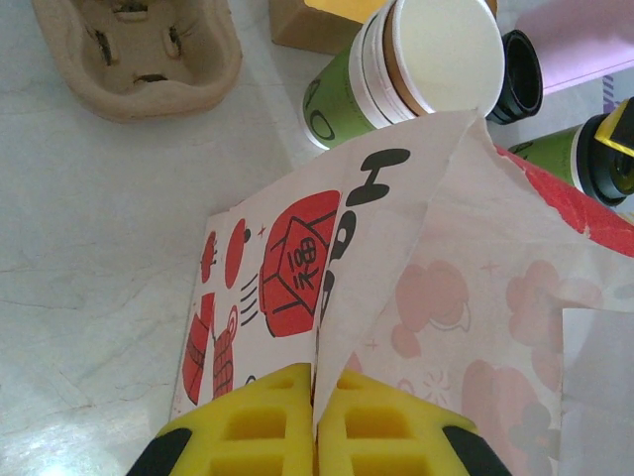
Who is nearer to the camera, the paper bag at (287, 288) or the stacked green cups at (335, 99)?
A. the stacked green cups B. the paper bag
B. the paper bag
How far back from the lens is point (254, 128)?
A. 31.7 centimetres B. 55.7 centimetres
A. 31.7 centimetres
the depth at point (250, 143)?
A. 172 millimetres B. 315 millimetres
B. 315 millimetres
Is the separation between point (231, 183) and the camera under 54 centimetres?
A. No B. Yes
B. Yes
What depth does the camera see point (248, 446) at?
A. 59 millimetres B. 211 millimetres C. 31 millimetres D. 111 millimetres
A. 59 millimetres
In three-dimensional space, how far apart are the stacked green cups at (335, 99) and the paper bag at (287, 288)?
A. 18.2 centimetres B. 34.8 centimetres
A. 18.2 centimetres
